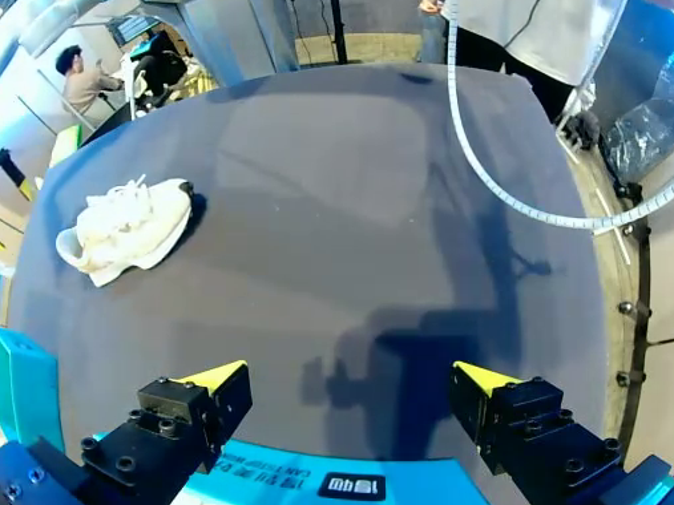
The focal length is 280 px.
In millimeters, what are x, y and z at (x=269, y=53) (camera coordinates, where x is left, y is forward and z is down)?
(235, 752, -665)

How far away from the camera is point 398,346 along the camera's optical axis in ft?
0.946

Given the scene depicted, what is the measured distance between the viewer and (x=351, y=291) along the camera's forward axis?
0.318 metres

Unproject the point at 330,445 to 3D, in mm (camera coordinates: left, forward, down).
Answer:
(10, 258, 213)

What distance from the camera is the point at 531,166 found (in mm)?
340

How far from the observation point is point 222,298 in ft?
1.112

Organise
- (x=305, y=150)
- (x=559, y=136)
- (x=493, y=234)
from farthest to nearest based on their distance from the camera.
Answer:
(x=559, y=136), (x=305, y=150), (x=493, y=234)

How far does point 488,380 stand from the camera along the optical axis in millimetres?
84

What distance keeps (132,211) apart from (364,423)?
40.5cm

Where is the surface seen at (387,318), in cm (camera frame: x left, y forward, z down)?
(-5.5, 30.1, 7.3)

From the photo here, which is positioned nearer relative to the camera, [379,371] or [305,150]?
[379,371]

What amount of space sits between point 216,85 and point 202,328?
221.4 centimetres

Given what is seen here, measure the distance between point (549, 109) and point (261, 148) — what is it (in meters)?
0.808

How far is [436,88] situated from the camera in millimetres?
420

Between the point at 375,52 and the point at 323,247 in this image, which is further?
the point at 375,52

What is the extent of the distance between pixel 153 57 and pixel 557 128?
3.146 meters

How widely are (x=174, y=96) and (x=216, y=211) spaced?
2276 mm

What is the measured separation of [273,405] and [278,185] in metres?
0.290

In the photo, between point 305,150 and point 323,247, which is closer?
point 323,247

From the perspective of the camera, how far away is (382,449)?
0.815 feet

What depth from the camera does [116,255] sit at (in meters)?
0.330

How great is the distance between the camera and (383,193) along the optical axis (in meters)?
0.357

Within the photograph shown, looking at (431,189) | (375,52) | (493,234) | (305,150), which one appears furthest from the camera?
(375,52)
